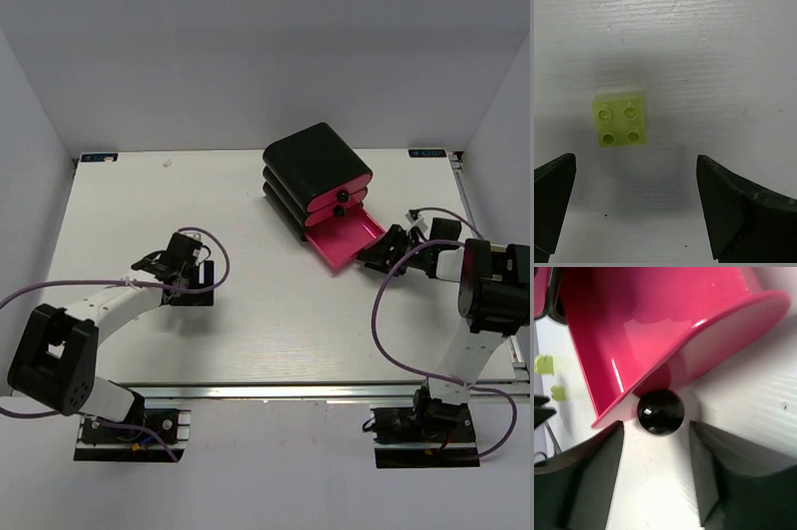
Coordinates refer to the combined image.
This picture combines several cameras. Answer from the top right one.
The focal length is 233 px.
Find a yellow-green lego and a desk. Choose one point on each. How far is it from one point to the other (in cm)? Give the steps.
Yellow-green lego: at (621, 119), depth ≈ 14.5 cm
Desk: at (754, 60), depth ≈ 15.0 cm
Offset in the image plane ≈ 9.4 cm
Depth offset = 15.0 - 14.5 = 0.5 cm
Distance = √(offset in the image plane² + depth offset²) = √(9.4² + 0.5²) = 9.4 cm
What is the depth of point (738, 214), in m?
0.081
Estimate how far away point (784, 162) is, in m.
0.180
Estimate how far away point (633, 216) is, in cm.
20.1
